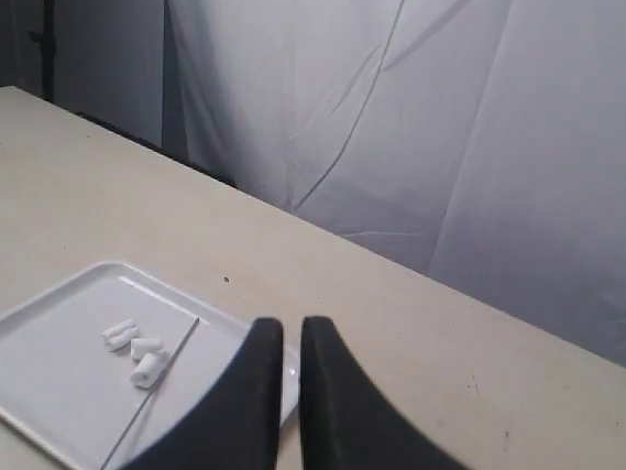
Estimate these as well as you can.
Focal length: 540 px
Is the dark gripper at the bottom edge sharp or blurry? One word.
Blurry
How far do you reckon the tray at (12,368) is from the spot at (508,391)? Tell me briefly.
44.4 centimetres
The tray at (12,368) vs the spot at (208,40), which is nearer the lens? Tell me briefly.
the tray at (12,368)
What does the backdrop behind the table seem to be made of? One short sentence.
It looks like hanging grey fabric or sheeting.
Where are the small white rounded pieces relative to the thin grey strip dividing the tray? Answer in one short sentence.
They are next to the strip, on its left side.
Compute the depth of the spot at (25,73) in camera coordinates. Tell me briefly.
Looks like 123.0 centimetres.
